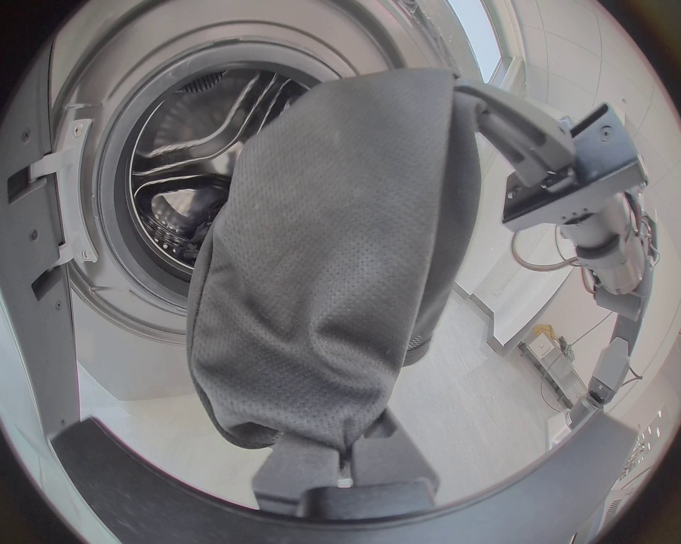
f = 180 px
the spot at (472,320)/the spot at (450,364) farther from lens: The spot at (472,320)
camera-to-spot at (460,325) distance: 136 centimeters
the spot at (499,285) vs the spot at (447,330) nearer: The spot at (447,330)
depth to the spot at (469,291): 202 centimeters
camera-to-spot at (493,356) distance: 117 centimeters
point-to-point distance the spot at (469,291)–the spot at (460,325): 90 centimeters
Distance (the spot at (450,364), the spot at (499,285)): 165 centimeters
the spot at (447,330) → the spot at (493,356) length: 58 centimeters
